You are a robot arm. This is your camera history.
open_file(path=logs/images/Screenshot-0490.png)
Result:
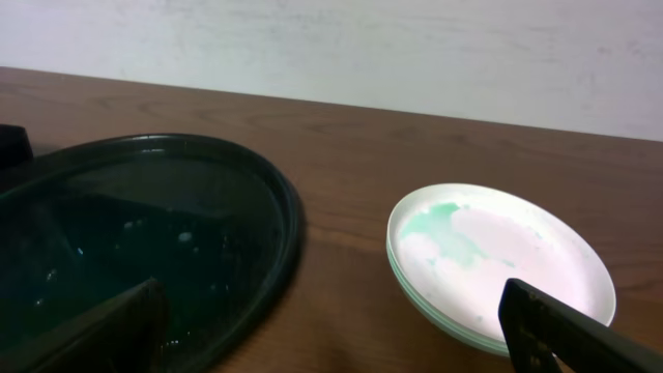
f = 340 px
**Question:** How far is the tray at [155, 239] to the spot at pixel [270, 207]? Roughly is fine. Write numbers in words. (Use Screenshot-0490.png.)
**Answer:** One hundred fifteen millimetres.

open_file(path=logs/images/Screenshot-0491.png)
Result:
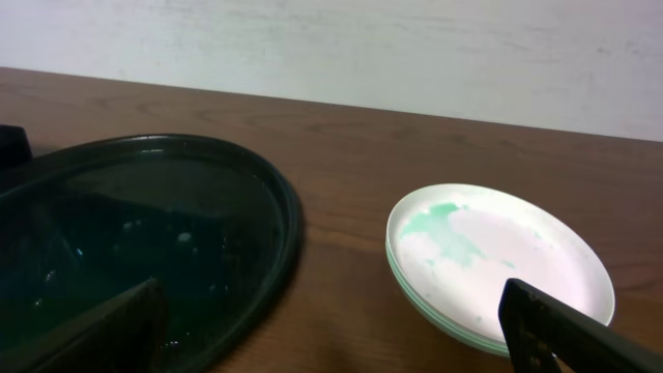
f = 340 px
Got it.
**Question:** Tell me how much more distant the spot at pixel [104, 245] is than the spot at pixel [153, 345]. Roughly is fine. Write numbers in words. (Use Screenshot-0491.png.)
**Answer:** Two hundred nineteen millimetres.

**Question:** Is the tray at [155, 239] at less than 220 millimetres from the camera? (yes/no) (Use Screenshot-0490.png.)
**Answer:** No.

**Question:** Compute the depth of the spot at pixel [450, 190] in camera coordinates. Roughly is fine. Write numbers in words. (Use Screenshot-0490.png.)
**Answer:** Three hundred fifty-nine millimetres.

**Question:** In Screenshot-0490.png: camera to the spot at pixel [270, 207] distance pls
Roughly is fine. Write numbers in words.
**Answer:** Three hundred sixty-three millimetres.

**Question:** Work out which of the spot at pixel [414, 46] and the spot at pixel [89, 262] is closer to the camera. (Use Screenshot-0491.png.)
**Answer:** The spot at pixel [89, 262].

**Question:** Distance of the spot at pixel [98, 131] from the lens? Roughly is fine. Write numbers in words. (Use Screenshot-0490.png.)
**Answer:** Four hundred ninety-five millimetres.

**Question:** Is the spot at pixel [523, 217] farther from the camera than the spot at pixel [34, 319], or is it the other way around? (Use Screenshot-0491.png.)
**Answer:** The spot at pixel [523, 217].

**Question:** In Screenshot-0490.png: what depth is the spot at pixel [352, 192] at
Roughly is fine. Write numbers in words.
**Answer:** Four hundred millimetres.

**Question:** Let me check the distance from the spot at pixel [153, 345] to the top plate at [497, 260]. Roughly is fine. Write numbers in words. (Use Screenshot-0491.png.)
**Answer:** Three hundred four millimetres.

